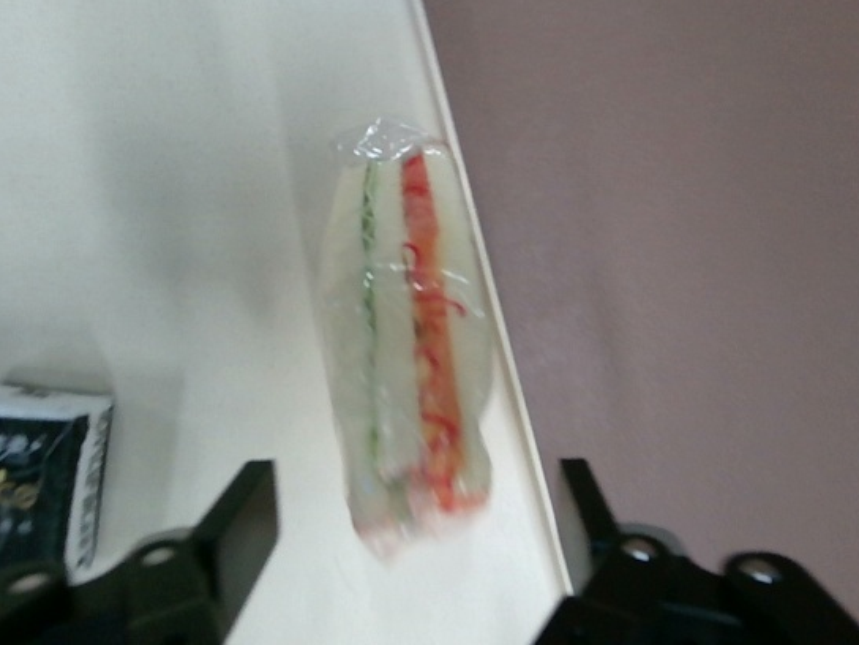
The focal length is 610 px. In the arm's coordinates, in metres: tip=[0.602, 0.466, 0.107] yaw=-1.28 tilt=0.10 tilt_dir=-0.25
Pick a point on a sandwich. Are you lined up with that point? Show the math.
Sandwich: pixel (406, 345)
Going straight down, the gripper lands at: (423, 440)
Error right in the picture ≈ -0.005 m
Error up in the picture ≈ 0.028 m
Picture right, in the arm's axes = (cos(yaw), sin(yaw)) = (cos(-1.28), sin(-1.28)) = (0.287, -0.958)
Picture up, in the arm's axes = (-sin(yaw), cos(yaw)) = (0.958, 0.287)
Move = error right × picture right + error up × picture up = -0.005 × (0.287, -0.958) + 0.028 × (0.958, 0.287) = (0.025, 0.013) m
New position = tip + move = (0.602, 0.466) + (0.025, 0.013) = (0.627, 0.479) m
Distance to move = √(0.025² + 0.013²) = 0.028 m
Lined up (within 0.02 m)? 0.028 ≥ 0.02, so no
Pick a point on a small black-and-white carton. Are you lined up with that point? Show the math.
Small black-and-white carton: pixel (27, 479)
Going straight down, the gripper lands at: (423, 440)
Error right in the picture ≈ -0.149 m
Error up in the picture ≈ -0.025 m
Picture right, in the arm's axes = (cos(yaw), sin(yaw)) = (cos(-1.28), sin(-1.28)) = (0.287, -0.958)
Picture up, in the arm's axes = (-sin(yaw), cos(yaw)) = (0.958, 0.287)
Move = error right × picture right + error up × picture up = -0.149 × (0.287, -0.958) + (-0.025) × (0.958, 0.287) = (-0.067, 0.136) m
New position = tip + move = (0.602, 0.466) + (-0.067, 0.136) = (0.535, 0.602) m
Distance to move = √((-0.067)² + 0.136²) = 0.152 m
Lined up (within 0.02 m)? 0.152 ≥ 0.02, so no
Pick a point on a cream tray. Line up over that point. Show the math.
Cream tray: pixel (155, 124)
Going straight down, the gripper lands at: (423, 440)
Error right in the picture ≈ -0.109 m
Error up in the picture ≈ 0.110 m
Picture right, in the arm's axes = (cos(yaw), sin(yaw)) = (cos(-1.28), sin(-1.28)) = (0.287, -0.958)
Picture up, in the arm's axes = (-sin(yaw), cos(yaw)) = (0.958, 0.287)
Move = error right × picture right + error up × picture up = -0.109 × (0.287, -0.958) + 0.110 × (0.958, 0.287) = (0.074, 0.136) m
New position = tip + move = (0.602, 0.466) + (0.074, 0.136) = (0.676, 0.602) m
Distance to move = √(0.074² + 0.136²) = 0.155 m
Lined up before the move (within 0.02 m)? 0.155 ≥ 0.02, so no
